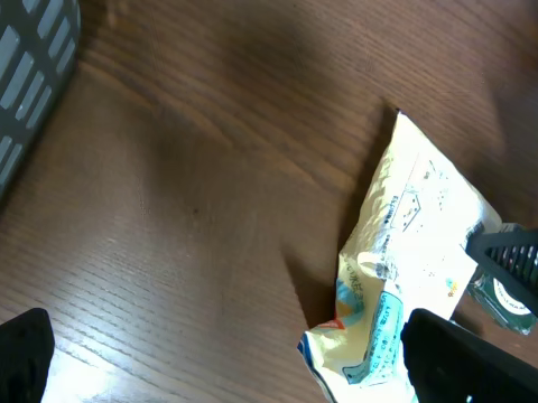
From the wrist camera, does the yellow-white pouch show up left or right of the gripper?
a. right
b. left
a.
